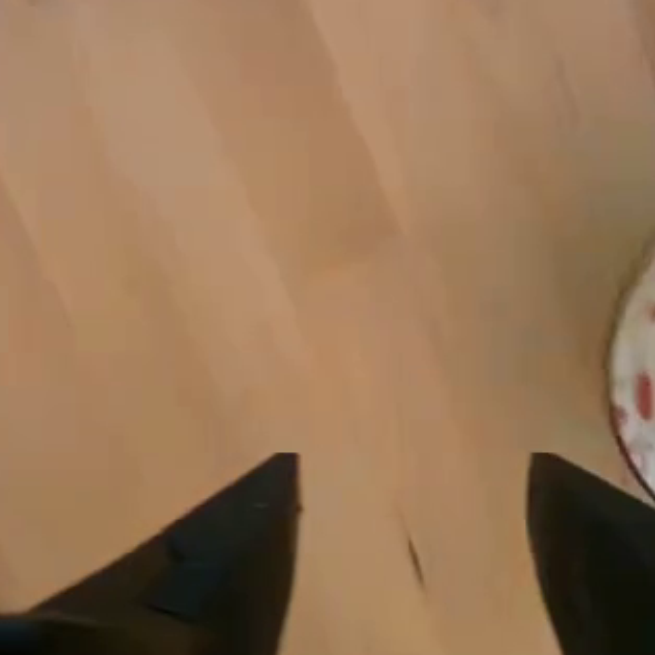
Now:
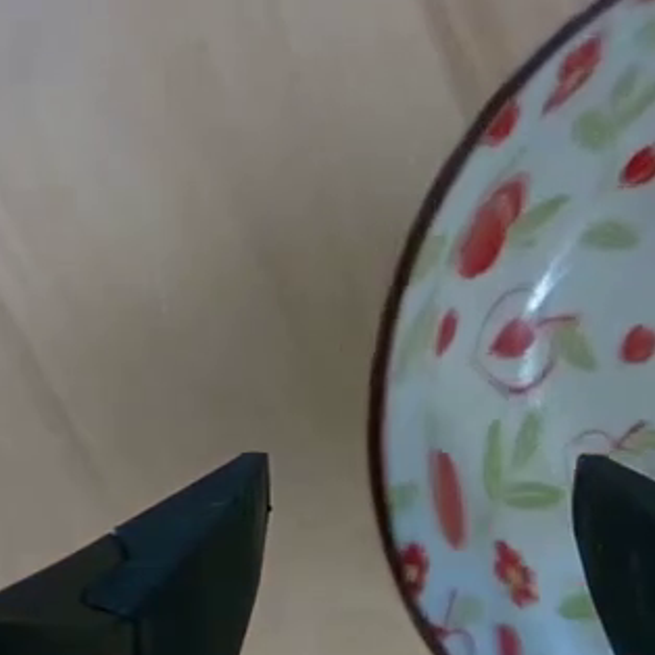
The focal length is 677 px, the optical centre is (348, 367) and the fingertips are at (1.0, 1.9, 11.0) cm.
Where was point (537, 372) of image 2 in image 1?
out of view
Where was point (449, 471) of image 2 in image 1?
[648, 384]
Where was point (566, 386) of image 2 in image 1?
out of view
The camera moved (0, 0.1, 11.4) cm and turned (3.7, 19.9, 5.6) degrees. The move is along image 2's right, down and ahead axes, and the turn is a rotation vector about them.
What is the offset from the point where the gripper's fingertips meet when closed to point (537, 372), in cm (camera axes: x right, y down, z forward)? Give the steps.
Match in image 1: out of view, so can't triangulate
Depth ≈ 13.2 cm
Right of the camera = (x - centre x) · depth / focal length = (537 - 348) · 13.2 / 677 = 3.7 cm
Down from the camera = (y - centre y) · depth / focal length = (372 - 367) · 13.2 / 677 = 0.1 cm
Offset = (right, down, depth) - fingertips = (3.7, 0.1, 13.2) - (1.0, 1.9, 11.0) = (2.7, -1.8, 2.2) cm
Would closing now pinch that exact spot? no
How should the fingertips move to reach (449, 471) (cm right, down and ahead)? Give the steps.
Match in image 1: (648, 384)
Lens distortion: too large to triangulate
Depth ≈ 12.9 cm
Right of the camera = (x - centre x) · depth / focal length = (449 - 348) · 12.9 / 677 = 1.9 cm
Down from the camera = (y - centre y) · depth / focal length = (471 - 367) · 12.9 / 677 = 2.0 cm
Offset = (right, down, depth) - fingertips = (1.9, 2.0, 12.9) - (1.0, 1.9, 11.0) = (0.9, 0.1, 1.9) cm
Would closing now pinch that exact spot? no
